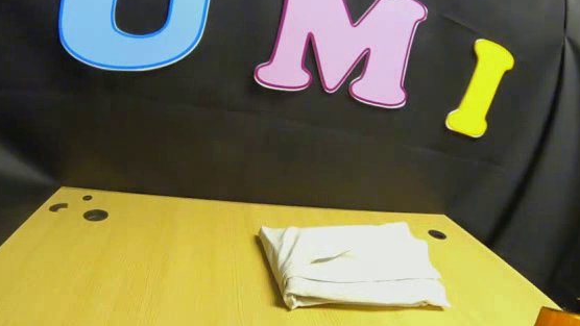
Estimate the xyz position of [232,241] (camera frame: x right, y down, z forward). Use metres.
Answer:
(-0.114, 0.177, 0.640)

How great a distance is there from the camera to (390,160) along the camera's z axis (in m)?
0.820

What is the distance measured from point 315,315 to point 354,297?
72mm

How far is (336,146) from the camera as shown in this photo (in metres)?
0.769

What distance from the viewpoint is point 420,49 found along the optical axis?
702 mm

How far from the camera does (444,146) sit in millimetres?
833

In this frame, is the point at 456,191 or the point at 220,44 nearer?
the point at 220,44

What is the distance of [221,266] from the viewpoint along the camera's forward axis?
21.68 inches

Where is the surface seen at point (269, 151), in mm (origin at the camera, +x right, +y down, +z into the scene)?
(-45, -29, 743)

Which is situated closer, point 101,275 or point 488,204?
point 101,275

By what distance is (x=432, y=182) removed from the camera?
0.884 m

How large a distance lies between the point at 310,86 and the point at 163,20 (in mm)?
333

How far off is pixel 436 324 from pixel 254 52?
2.173 ft

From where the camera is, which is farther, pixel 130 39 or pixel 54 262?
pixel 130 39

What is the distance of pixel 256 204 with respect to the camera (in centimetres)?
82.3

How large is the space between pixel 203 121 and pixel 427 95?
20.74 inches

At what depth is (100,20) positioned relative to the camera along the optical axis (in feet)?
1.687
